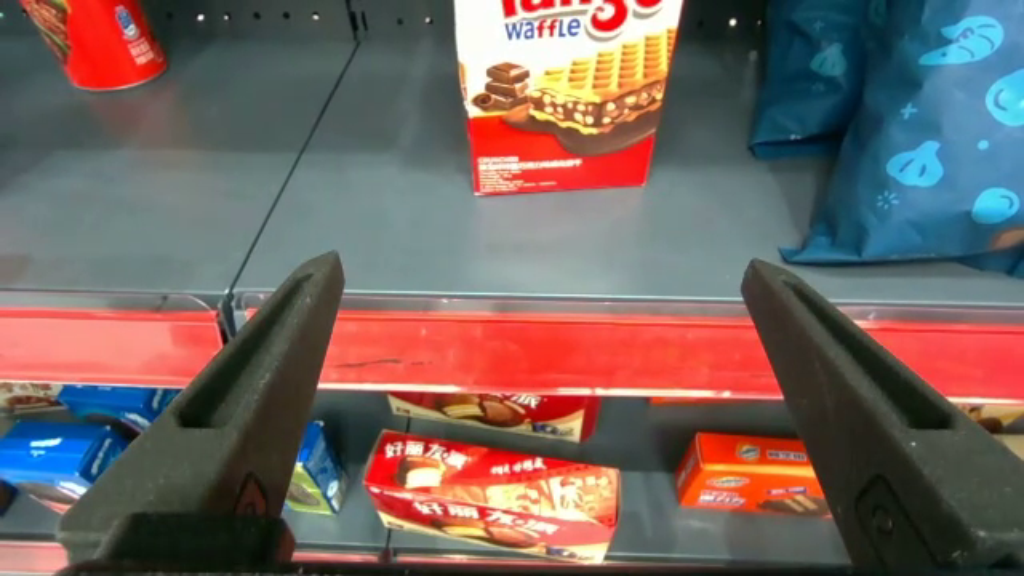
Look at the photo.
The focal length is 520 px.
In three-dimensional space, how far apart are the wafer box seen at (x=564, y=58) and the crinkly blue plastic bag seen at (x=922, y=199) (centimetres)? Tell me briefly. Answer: 16.5cm
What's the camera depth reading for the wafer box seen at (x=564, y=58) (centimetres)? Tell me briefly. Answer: Close to 24.3cm.
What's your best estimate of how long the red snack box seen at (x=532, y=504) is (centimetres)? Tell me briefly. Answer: 24.3cm, roughly.
